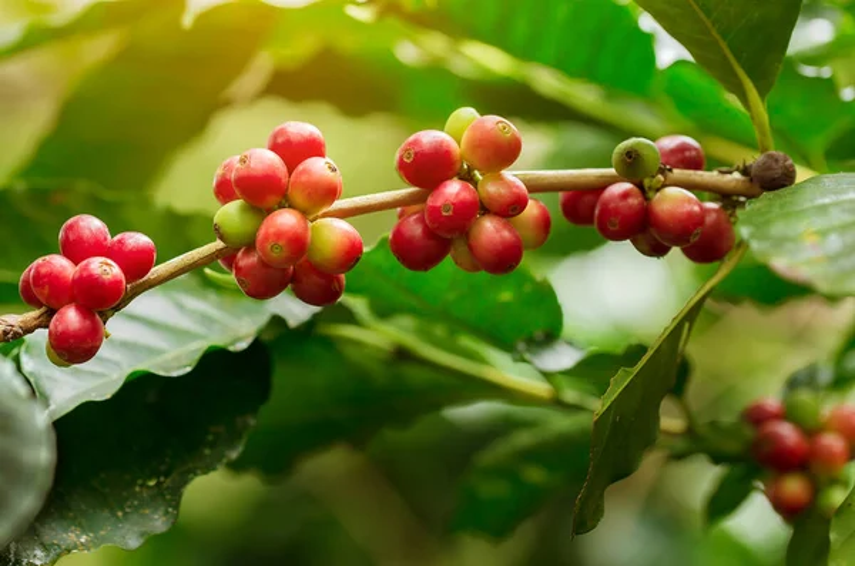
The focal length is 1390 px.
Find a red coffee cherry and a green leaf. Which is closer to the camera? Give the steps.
Red coffee cherry: at (428, 158), depth ≈ 32.7 cm
Green leaf: at (156, 341), depth ≈ 38.7 cm
Depths: 32.7 < 38.7
Closer to the camera: red coffee cherry
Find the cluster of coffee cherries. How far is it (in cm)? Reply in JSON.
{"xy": [285, 218], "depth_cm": 31.5}
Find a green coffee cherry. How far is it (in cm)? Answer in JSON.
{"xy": [237, 224], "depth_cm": 32.2}
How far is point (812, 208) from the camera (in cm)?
31.7
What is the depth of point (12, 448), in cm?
31.7
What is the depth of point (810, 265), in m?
0.301
